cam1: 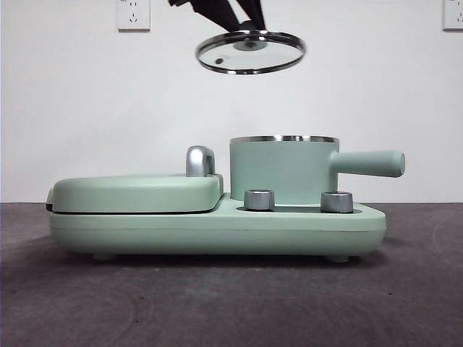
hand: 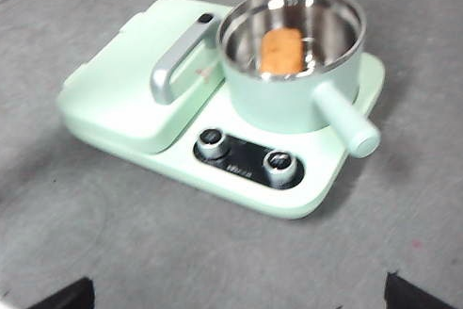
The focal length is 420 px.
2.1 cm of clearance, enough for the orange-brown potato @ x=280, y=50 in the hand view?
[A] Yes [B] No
B
